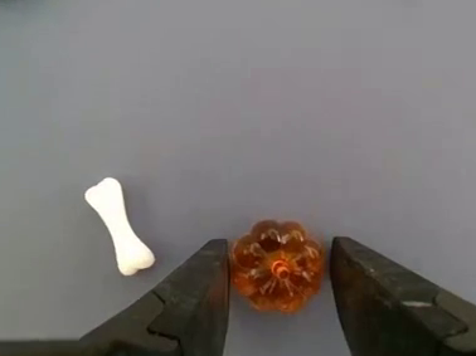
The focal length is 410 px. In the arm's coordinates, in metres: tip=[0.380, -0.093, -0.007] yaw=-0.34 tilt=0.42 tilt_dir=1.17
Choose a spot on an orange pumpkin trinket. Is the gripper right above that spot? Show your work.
Orange pumpkin trinket: at (276, 267)
Going straight down, the gripper lands at: (277, 261)
Offset right in the picture ≈ -0.001 m
Offset up in the picture ≈ 0.000 m
Picture right, in the arm's axes = (cos(yaw), sin(yaw)) = (cos(-0.34), sin(-0.34)) = (0.943, -0.333)
Picture up, in the arm's axes = (-sin(yaw), cos(yaw)) = (0.333, 0.943)
Move = offset right × picture right + offset up × picture up = -0.001 × (0.943, -0.333) + 0.000 × (0.333, 0.943) = (-0.001, 0.000) m
Target = tip + move = (0.380, -0.093) + (-0.001, 0.000) = (0.379, -0.093) m
Length of the move = √((-0.001)² + 0.000²) = 0.001 m
Lined up (within 0.02 m)? 0.001 < 0.02, so yes
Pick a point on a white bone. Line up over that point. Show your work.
White bone: at (117, 240)
Going straight down, the gripper lands at: (277, 261)
Offset right in the picture ≈ -0.041 m
Offset up in the picture ≈ 0.006 m
Picture right, in the arm's axes = (cos(yaw), sin(yaw)) = (cos(-0.34), sin(-0.34)) = (0.943, -0.333)
Picture up, in the arm's axes = (-sin(yaw), cos(yaw)) = (0.333, 0.943)
Move = offset right × picture right + offset up × picture up = -0.041 × (0.943, -0.333) + 0.006 × (0.333, 0.943) = (-0.037, 0.019) m
Target = tip + move = (0.380, -0.093) + (-0.037, 0.019) = (0.343, -0.074) m
Length of the move = √((-0.037)² + 0.019²) = 0.042 m
Lined up before the move (within 0.02 m)? 0.042 ≥ 0.02, so no
